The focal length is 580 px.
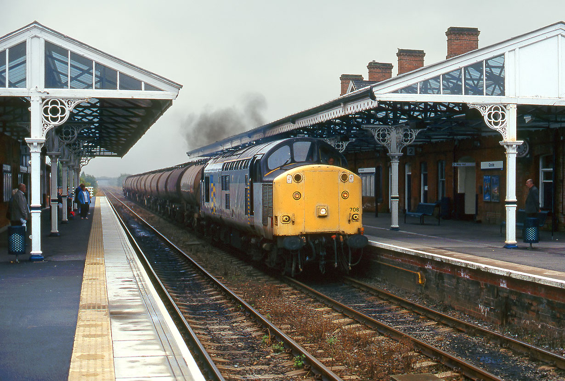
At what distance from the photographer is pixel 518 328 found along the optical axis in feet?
28.1

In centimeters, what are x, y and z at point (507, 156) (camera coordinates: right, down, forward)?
(525, -78, 1353)

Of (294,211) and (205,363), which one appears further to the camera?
(294,211)

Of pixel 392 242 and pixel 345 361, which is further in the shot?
pixel 392 242

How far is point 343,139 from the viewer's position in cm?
2216

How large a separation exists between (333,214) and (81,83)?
6.83 meters

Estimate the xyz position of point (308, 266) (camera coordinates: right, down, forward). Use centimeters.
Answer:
(67, 196, 1495)

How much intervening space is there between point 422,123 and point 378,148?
1041 centimetres

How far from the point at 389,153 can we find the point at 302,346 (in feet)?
36.5

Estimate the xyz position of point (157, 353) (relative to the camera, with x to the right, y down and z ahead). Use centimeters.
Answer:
(-134, 174, 621)

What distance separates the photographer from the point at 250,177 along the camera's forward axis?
1322cm

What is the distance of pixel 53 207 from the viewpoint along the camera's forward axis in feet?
62.1

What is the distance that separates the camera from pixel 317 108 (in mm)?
17078

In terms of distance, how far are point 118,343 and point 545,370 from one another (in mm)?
4969

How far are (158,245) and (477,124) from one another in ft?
38.2

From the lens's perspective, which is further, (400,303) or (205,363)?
(400,303)

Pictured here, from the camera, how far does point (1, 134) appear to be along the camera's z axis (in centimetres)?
2052

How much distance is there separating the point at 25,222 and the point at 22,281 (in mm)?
4482

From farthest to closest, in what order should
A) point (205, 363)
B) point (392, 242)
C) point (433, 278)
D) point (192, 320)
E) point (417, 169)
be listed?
point (417, 169)
point (392, 242)
point (433, 278)
point (192, 320)
point (205, 363)

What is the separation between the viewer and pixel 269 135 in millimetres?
22391

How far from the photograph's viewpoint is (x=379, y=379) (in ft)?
21.2

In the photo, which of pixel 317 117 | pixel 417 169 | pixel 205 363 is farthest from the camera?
pixel 417 169

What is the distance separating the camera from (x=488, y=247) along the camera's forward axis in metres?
13.5
